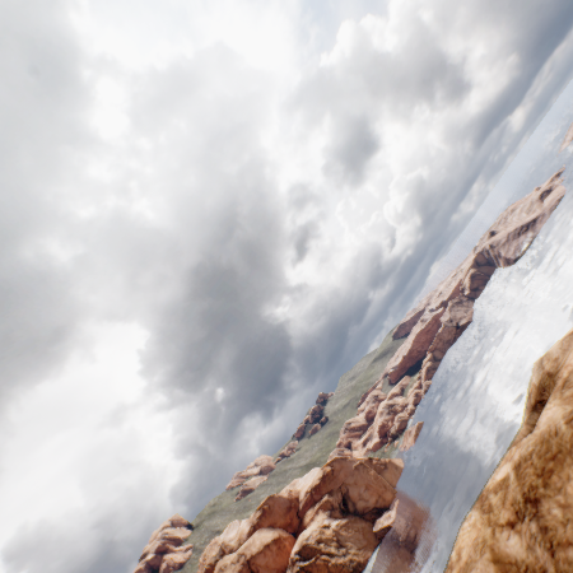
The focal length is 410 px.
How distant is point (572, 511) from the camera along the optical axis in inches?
107

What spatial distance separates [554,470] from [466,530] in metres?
1.33

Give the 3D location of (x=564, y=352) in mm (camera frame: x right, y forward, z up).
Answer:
(3084, 4155, -746)

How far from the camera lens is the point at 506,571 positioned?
2980 millimetres

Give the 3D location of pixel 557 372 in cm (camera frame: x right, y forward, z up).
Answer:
(291, 402, -94)

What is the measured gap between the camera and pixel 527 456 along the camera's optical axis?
3.39 metres

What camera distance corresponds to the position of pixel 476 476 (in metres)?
65.9

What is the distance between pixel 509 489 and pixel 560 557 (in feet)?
2.69

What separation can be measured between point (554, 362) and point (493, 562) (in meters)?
2.32

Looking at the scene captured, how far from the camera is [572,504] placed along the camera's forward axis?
2.75 meters

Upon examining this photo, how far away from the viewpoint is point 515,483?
11.1 feet

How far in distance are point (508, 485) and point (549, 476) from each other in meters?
0.57

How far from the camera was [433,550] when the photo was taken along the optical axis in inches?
2505

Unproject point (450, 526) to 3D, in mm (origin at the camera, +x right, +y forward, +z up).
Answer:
(28116, 63618, -41438)

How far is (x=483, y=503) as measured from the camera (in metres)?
3.85

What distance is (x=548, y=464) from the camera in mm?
3139

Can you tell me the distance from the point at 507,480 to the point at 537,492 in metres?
0.57
